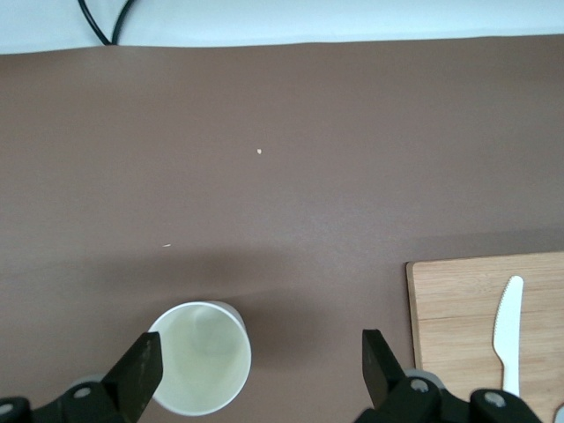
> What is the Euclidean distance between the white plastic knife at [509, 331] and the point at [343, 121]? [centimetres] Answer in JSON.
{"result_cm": 25.4}
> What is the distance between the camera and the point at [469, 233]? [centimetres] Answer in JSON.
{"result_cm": 33.8}
